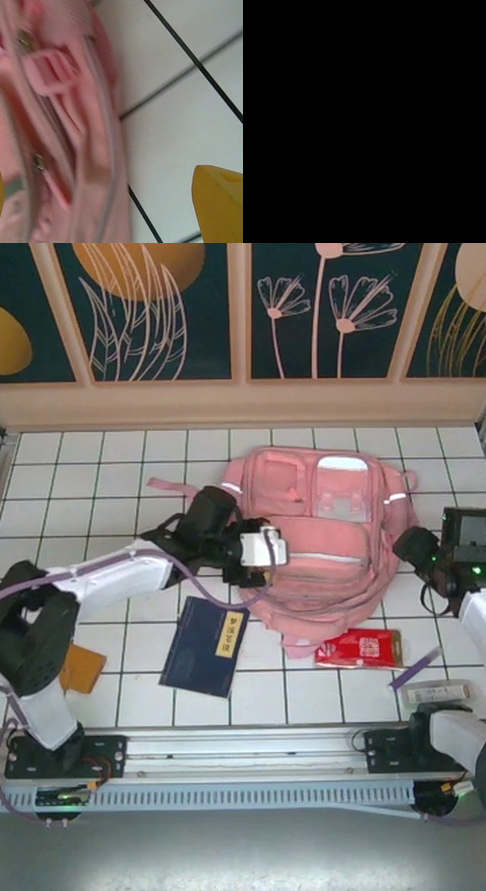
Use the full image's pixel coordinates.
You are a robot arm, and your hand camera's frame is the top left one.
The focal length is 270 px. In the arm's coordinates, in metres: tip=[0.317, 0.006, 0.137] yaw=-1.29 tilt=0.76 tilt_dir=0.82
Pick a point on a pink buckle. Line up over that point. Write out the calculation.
Pink buckle: pixel (51, 68)
Where the gripper would land: (167, 152)
Error right in the picture ≈ -0.069 m
Error up in the picture ≈ 0.063 m
Picture right, in the arm's axes = (cos(yaw), sin(yaw)) = (cos(-1.29), sin(-1.29)) = (0.277, -0.961)
Picture up, in the arm's axes = (-sin(yaw), cos(yaw)) = (0.961, 0.277)
Move = error right × picture right + error up × picture up = -0.069 × (0.277, -0.961) + 0.063 × (0.961, 0.277) = (0.041, 0.084) m
Goal = tip + move = (0.317, 0.006) + (0.041, 0.084) = (0.358, 0.090) m
Distance to move = √(0.041² + 0.084²) = 0.093 m
Lined up to begin with (within 0.02 m)? 0.093 ≥ 0.02, so no
